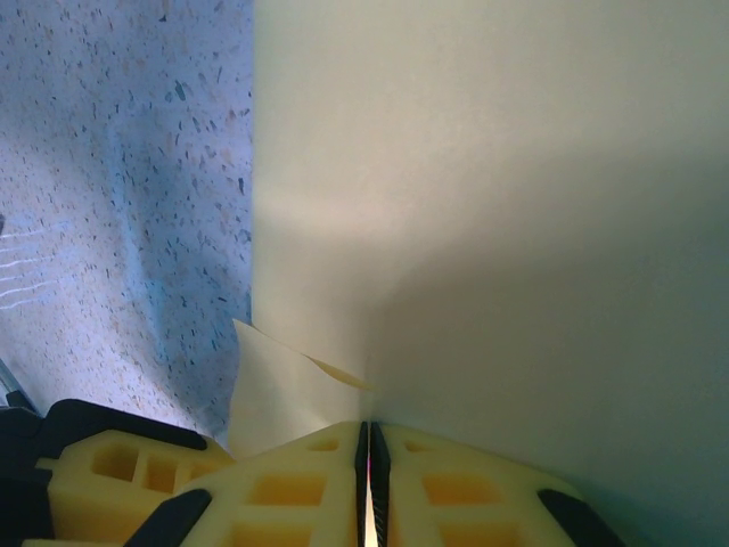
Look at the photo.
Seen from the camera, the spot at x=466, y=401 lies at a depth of 7.5 cm.
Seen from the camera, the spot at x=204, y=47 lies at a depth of 9.6 cm.
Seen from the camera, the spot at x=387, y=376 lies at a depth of 8.5 cm.
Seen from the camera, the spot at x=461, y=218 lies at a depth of 6.6 cm.
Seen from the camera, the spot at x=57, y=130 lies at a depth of 16.7 cm.
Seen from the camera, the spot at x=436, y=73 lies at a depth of 6.3 cm.
